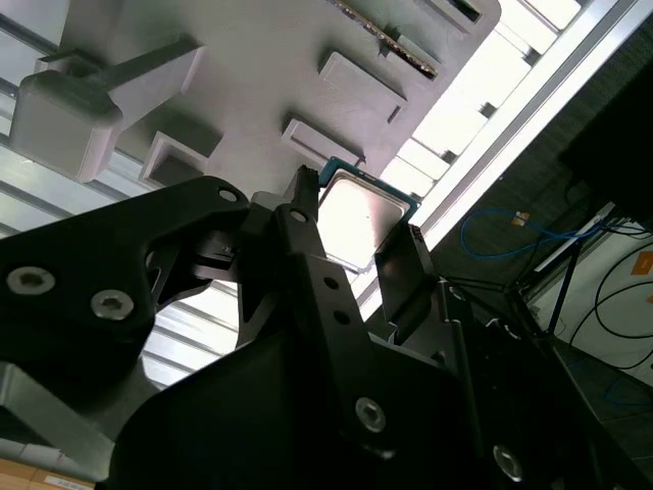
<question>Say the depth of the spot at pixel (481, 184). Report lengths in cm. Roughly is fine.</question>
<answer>30 cm</answer>
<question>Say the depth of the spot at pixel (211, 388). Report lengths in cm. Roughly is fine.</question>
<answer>6 cm</answer>
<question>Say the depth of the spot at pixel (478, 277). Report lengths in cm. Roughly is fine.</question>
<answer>145 cm</answer>
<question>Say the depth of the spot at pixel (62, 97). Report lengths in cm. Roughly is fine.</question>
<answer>13 cm</answer>
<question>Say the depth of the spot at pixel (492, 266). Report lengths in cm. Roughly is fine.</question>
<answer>142 cm</answer>
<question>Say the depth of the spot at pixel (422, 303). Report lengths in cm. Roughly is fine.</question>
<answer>12 cm</answer>
